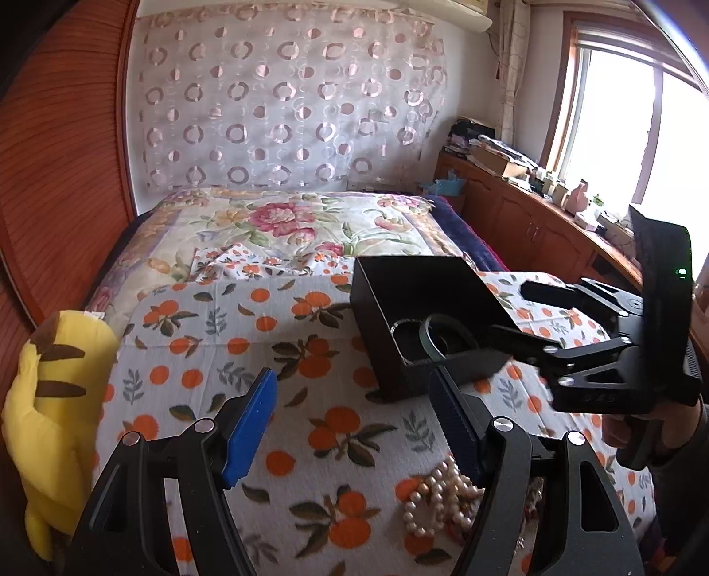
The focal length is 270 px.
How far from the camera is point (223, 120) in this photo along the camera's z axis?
140.5 centimetres

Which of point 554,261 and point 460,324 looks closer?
point 460,324

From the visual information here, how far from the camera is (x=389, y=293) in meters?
0.29

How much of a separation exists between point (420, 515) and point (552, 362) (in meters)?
0.13

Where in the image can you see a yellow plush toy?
(52,399)

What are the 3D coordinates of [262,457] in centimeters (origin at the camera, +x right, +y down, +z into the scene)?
(-6.4, 11.0, 16.2)

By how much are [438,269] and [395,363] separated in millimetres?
146

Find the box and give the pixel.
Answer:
(376, 284)

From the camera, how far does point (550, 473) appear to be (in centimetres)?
5.4

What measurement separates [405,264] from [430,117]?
2.08 metres

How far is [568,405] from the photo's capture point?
0.330 ft

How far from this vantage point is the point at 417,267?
0.28 metres

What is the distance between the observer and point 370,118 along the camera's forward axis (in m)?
1.67

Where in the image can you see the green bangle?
[427,330]

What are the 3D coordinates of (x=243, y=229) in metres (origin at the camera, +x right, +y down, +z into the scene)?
(-0.409, -0.266, 0.931)

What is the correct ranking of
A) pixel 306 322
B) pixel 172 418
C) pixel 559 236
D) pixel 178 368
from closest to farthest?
pixel 172 418
pixel 178 368
pixel 306 322
pixel 559 236

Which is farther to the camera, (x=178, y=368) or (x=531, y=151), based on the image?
(x=531, y=151)

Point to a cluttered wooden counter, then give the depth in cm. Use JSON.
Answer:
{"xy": [531, 213], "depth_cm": 126.3}

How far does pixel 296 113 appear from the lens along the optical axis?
1.53 metres

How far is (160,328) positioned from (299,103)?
187.8 centimetres

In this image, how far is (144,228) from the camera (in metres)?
0.78
